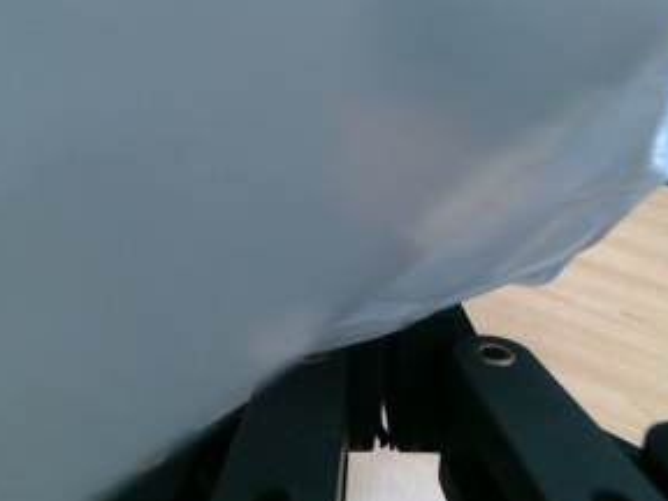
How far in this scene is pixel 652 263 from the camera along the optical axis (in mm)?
330

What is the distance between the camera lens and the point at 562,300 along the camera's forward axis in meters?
0.295

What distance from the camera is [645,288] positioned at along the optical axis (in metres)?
0.311

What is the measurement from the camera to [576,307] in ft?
0.958

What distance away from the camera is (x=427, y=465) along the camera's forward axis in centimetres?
21.2

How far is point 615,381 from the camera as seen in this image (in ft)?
0.836

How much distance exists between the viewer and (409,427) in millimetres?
80
